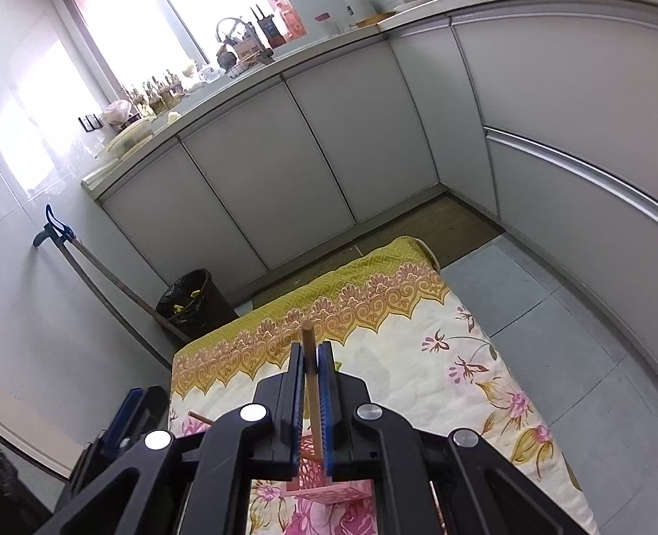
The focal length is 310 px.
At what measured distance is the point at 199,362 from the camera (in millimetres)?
616

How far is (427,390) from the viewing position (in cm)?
39.2

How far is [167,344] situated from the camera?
38.21 inches

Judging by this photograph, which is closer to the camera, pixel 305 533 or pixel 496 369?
pixel 305 533

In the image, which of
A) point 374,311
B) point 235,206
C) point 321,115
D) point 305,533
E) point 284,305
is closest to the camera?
point 305,533

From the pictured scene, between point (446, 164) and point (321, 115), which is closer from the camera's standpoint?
point (321, 115)

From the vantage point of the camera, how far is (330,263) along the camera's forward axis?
49.14 inches

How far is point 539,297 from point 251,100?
1075 mm

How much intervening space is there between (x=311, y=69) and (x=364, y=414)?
1069 mm

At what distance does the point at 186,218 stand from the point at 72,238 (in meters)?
0.500

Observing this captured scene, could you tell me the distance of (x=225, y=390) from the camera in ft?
1.744

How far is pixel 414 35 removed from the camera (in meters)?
0.713

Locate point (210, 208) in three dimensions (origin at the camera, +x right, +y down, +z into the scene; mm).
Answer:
(-427, -219, 1047)

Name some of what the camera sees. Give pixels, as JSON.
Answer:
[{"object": "basket", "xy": [337, 494]}]

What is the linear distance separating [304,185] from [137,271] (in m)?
0.708

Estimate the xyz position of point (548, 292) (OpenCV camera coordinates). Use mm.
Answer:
(638, 67, 721)

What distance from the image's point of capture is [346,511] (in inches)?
11.81

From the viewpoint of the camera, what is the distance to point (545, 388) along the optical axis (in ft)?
1.800
